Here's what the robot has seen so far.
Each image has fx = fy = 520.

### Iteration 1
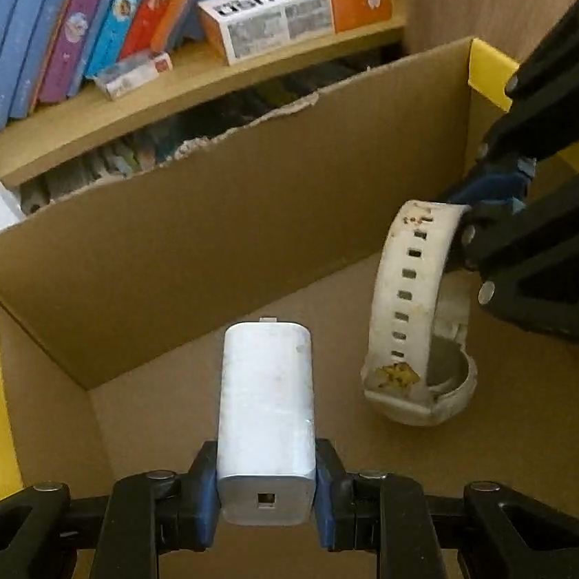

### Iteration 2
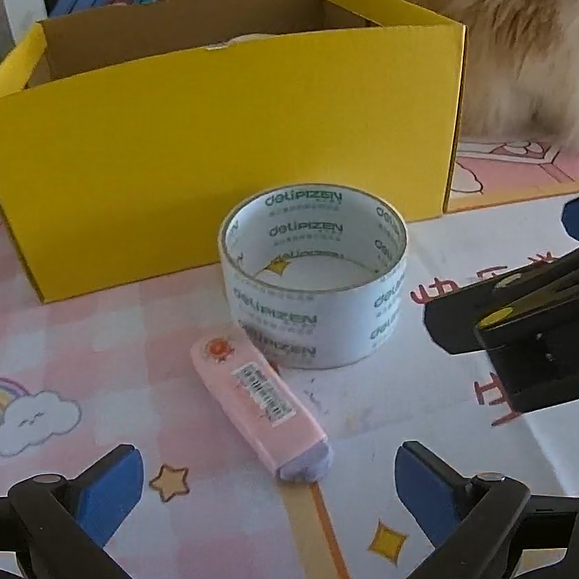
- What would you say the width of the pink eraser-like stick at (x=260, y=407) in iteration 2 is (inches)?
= 1.0
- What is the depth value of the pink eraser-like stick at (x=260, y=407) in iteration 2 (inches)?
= 7.5
